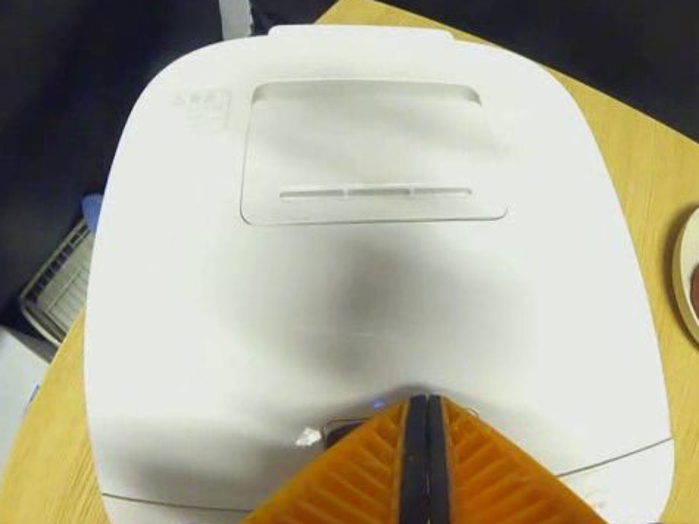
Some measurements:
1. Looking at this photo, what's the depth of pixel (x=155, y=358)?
Roughly 16.4 centimetres
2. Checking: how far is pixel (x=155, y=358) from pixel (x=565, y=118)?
Roughly 23.1 centimetres
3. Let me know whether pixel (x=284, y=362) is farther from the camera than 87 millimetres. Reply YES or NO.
YES
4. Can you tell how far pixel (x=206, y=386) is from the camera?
Roughly 16.2 centimetres
